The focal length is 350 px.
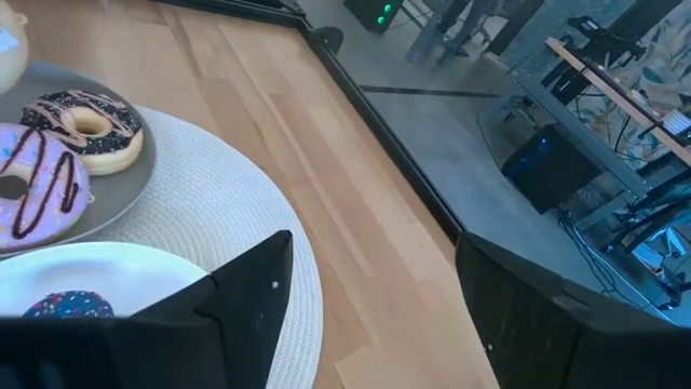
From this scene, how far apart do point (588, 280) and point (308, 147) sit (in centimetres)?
246.6

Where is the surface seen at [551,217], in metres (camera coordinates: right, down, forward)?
(1.476, 0.187, 2.494)

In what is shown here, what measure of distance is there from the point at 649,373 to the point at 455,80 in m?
3.65

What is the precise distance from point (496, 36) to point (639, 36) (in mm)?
1408

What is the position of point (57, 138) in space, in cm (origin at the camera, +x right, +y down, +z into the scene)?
(-21.5, -4.0, 26.1)

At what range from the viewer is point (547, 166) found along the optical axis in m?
2.40

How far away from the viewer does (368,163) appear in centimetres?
49.2

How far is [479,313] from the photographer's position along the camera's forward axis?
0.09 metres

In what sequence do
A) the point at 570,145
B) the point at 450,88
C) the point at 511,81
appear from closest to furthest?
the point at 570,145 < the point at 511,81 < the point at 450,88

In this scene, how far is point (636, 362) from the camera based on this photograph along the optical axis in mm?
49

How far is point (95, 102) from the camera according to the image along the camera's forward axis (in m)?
0.30

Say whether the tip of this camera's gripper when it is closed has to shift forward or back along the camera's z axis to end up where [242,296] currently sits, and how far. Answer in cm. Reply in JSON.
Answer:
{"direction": "back", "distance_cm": 4.3}

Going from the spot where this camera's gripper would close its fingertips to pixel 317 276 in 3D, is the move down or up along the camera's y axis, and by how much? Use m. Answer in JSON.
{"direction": "down", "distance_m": 0.062}

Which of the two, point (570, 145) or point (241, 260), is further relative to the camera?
point (570, 145)

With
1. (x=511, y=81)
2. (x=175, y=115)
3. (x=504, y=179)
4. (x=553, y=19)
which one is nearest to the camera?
(x=175, y=115)

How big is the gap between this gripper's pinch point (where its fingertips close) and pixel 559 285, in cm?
5.1

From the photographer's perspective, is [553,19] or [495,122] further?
[553,19]

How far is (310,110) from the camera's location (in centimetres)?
50.4

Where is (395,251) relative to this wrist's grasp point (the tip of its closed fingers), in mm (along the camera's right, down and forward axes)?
(49, 51, 299)

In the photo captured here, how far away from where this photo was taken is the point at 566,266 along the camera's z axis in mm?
2184

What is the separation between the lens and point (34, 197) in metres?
0.23

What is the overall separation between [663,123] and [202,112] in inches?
108.78

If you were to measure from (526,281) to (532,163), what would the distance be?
2715 millimetres

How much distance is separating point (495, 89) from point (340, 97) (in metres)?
3.70

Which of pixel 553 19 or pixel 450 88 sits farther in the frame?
pixel 553 19

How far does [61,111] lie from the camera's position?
277mm

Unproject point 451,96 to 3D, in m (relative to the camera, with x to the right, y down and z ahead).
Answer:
(0.946, -0.836, 3.091)
